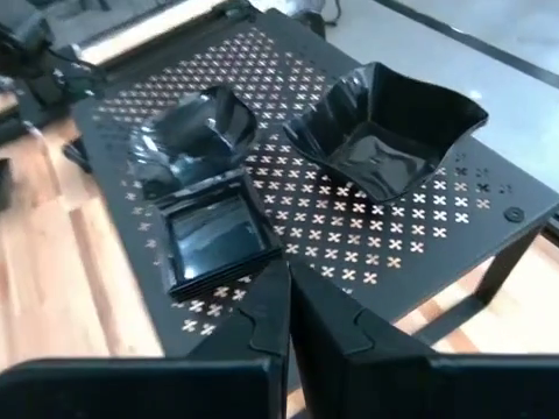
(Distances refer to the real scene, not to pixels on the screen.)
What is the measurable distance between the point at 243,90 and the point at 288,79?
0.124 ft

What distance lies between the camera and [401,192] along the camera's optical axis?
222 mm

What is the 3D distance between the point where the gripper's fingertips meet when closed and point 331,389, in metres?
0.045

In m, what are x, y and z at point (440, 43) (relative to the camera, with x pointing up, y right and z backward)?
(0.838, 0.811, -1.950)

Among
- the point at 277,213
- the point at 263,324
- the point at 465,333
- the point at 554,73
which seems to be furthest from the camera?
the point at 554,73

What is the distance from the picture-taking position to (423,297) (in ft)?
0.637

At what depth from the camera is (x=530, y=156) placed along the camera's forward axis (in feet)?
4.784

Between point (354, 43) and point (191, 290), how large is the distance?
2140mm

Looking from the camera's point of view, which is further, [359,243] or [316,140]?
[316,140]

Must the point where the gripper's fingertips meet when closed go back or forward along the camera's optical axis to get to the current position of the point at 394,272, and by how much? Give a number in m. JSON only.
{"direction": "forward", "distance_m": 0.093}

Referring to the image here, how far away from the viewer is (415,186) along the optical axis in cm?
22.3

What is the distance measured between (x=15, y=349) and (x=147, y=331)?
0.482 ft

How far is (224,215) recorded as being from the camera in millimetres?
218

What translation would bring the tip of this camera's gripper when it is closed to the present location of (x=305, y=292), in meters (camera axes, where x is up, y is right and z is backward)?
(0.001, 0.002, 0.027)

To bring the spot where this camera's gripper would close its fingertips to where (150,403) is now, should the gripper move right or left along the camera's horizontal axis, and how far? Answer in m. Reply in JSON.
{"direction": "left", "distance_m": 0.016}

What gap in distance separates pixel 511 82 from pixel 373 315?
2000 millimetres

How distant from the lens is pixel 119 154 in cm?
29.5

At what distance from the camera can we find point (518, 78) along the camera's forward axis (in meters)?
1.715

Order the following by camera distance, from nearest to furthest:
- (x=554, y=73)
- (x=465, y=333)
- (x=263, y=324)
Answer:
(x=263, y=324)
(x=465, y=333)
(x=554, y=73)

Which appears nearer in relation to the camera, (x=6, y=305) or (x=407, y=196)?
(x=407, y=196)

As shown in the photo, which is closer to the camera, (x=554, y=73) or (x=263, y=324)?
(x=263, y=324)

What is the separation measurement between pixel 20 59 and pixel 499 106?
5.645 feet

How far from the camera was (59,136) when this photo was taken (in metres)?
0.580

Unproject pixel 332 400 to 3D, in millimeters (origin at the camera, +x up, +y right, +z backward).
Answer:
(-33, 9, -66)

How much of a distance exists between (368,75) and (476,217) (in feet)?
0.365

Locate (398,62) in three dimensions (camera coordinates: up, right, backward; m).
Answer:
(0.731, 0.589, -1.909)

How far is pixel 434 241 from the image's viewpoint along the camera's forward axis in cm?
21.0
